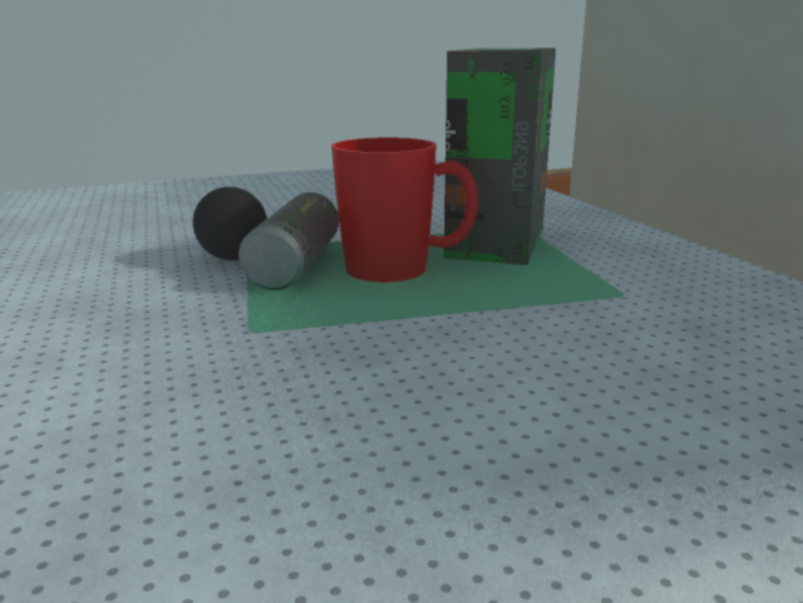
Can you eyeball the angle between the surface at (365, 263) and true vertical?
6°
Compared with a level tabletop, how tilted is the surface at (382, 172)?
88°
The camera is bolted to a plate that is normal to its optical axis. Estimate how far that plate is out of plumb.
22°
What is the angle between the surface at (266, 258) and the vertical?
0°
